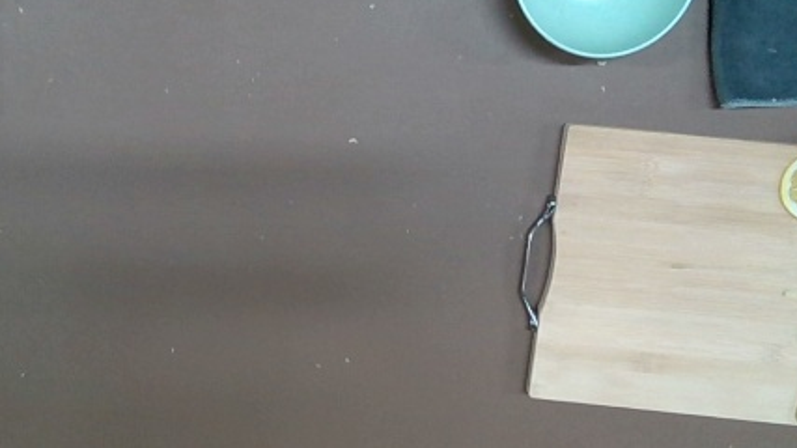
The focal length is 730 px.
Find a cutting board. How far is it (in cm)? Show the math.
Pixel: (710, 279)
Opposite edges: (734, 418), (763, 143)
Size in pixels = sqrt((763 - 734)^2 + (418 - 143)^2) = 277 px
Physical size ≈ 23.7 cm
Depth = focal length * physical size / size in pixels = 730 * 23.7 / 277 = 62.5 cm
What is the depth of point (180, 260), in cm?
63.0
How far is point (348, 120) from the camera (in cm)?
59.6
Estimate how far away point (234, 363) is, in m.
0.65
